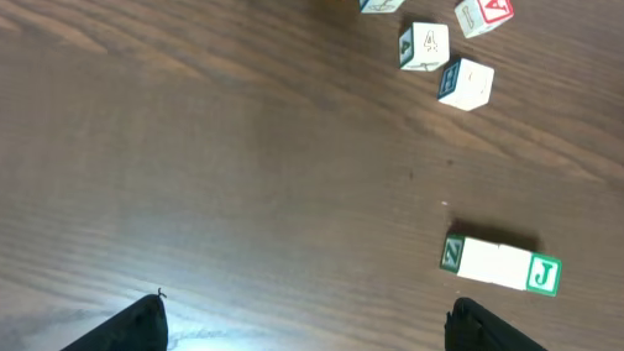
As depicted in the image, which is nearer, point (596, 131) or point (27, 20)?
point (27, 20)

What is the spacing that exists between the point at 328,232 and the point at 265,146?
85 millimetres

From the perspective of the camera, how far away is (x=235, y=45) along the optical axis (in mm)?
318

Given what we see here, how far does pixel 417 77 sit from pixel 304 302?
0.690 feet

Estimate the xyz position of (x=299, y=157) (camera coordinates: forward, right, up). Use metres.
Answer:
(0.322, -0.010, 0.014)

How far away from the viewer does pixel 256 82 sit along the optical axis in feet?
1.048

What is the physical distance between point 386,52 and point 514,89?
126 millimetres

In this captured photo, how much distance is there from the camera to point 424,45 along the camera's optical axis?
0.315 m

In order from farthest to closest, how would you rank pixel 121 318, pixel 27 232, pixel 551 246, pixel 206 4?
pixel 551 246 > pixel 206 4 > pixel 27 232 > pixel 121 318

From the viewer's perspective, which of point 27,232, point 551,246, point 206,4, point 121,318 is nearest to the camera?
point 121,318

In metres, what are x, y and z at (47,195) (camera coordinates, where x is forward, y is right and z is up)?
(0.284, -0.190, -0.015)

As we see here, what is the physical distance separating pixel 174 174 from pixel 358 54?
178 millimetres

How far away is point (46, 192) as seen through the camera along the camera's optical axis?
284 mm

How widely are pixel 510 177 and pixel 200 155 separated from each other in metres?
0.268

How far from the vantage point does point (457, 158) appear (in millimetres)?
349

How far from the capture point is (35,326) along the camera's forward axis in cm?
27.7

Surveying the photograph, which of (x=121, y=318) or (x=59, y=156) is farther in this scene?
(x=59, y=156)

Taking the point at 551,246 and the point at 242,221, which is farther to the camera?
the point at 551,246

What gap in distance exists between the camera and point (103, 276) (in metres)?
0.288

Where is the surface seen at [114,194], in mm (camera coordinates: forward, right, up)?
(293, -146, -14)

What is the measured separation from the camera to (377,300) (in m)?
0.327

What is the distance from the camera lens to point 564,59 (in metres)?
0.377

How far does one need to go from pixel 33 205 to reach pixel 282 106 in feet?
0.639
